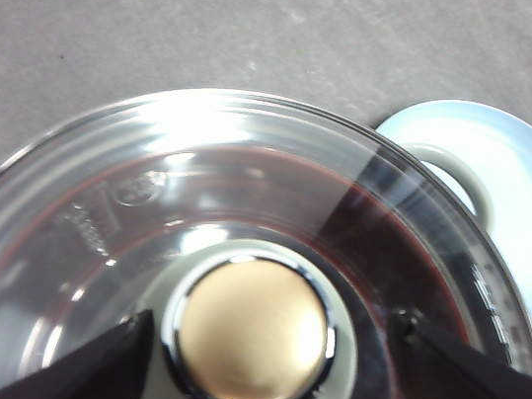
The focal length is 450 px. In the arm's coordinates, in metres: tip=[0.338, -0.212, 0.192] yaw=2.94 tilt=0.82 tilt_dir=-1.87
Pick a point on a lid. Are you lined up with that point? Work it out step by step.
Lid: pixel (140, 205)
Spot straight below the gripper: (271, 322)
Offset right in the picture ≈ -0.056 m
Offset up in the picture ≈ 0.070 m
Picture right, in the arm's axes = (cos(yaw), sin(yaw)) = (cos(2.94), sin(2.94)) = (-0.980, 0.200)
Picture up, in the arm's axes = (-sin(yaw), cos(yaw)) = (-0.200, -0.980)
Move = offset right * picture right + offset up * picture up = -0.056 * (-0.980, 0.200) + 0.070 * (-0.200, -0.980) = (0.041, -0.080) m
Target = tip + move = (0.338, -0.212) + (0.041, -0.080) = (0.379, -0.292) m
Distance to move = sqrt(0.041^2 + (-0.080)^2) = 0.090 m
Lined up (within 0.02 m)? 0.090 >= 0.02, so no
